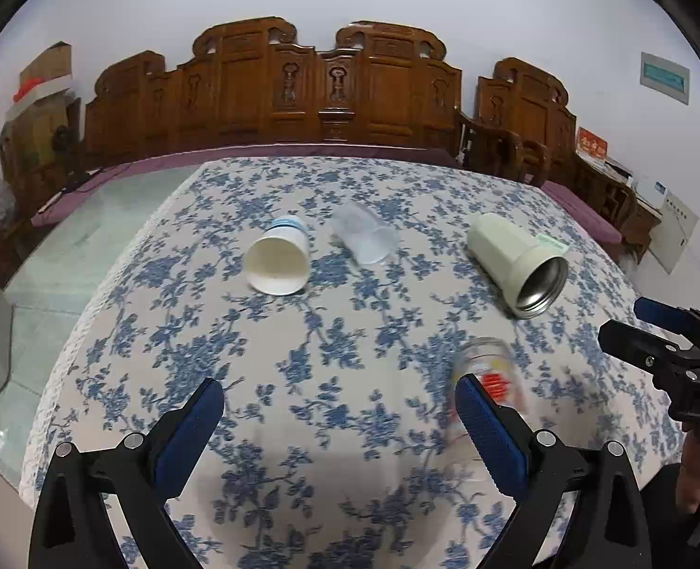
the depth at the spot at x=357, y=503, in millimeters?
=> 158mm
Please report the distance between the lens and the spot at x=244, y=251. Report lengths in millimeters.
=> 361mm
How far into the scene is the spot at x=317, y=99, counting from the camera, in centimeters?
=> 112.5cm
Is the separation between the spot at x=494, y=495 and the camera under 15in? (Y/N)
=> Y
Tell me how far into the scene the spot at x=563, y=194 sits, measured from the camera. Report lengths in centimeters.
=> 107.7cm
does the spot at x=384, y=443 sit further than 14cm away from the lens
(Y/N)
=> Y
